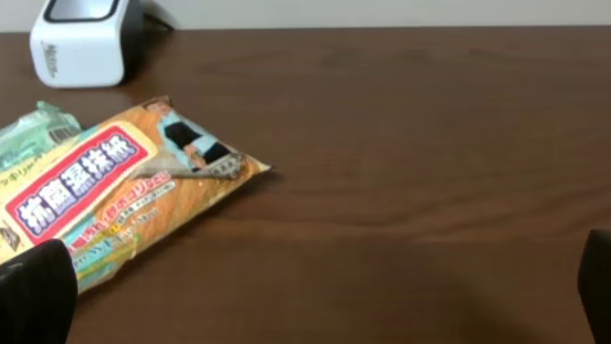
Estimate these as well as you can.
In this image, the packet near (106, 193) sits on the gripper's left.
In the pointing direction, the distance still to close between the jaws and the packet near (106, 193) is 17.6 cm.
